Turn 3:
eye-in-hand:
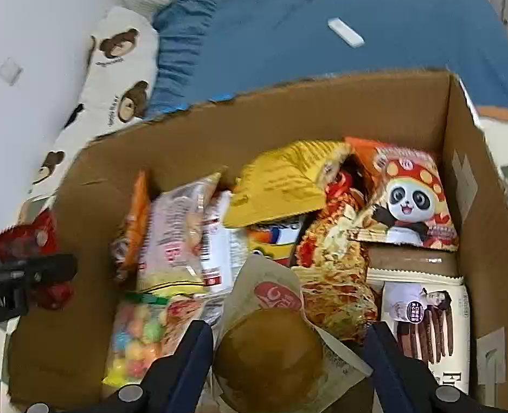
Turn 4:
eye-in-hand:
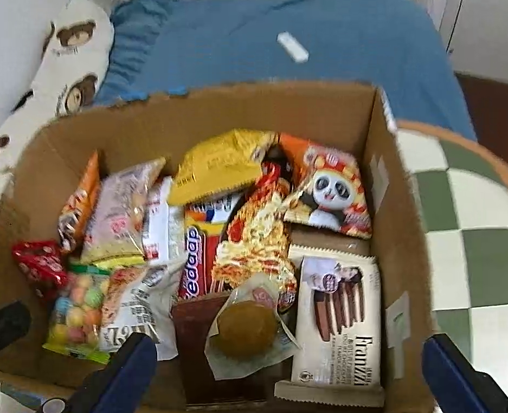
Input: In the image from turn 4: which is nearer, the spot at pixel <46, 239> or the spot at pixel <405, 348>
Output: the spot at pixel <405, 348>
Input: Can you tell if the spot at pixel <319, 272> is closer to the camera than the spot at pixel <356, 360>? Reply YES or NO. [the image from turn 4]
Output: NO
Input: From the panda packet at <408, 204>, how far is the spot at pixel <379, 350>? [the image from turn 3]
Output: approximately 5.3 inches
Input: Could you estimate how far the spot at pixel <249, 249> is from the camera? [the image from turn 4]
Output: approximately 9.8 inches
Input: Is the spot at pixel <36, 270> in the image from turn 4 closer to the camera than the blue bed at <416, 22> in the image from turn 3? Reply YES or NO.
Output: YES
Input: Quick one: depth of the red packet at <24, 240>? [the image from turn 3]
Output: approximately 6.9 inches
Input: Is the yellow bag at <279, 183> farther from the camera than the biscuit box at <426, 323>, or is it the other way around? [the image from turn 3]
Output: the yellow bag
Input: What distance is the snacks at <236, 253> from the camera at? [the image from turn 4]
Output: approximately 9.8 inches
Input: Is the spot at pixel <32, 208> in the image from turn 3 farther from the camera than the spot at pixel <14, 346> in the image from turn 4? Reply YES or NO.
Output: YES
